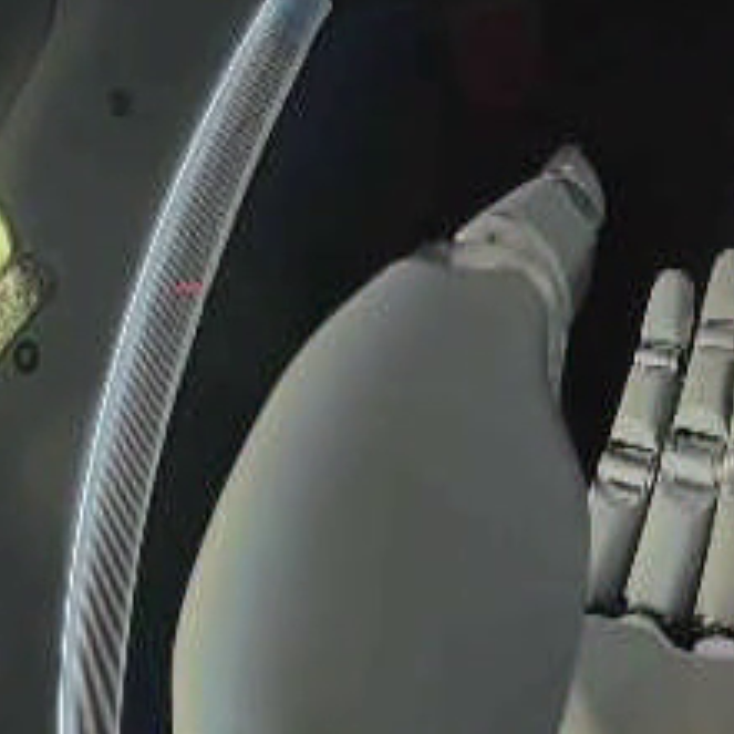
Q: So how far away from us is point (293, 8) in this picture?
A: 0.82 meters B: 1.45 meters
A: B
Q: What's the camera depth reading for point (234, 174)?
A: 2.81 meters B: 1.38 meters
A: B
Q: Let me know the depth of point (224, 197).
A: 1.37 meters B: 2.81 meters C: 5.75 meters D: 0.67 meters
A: A
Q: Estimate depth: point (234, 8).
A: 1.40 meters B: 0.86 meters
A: A
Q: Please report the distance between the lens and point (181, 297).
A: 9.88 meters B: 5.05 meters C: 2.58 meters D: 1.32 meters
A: D
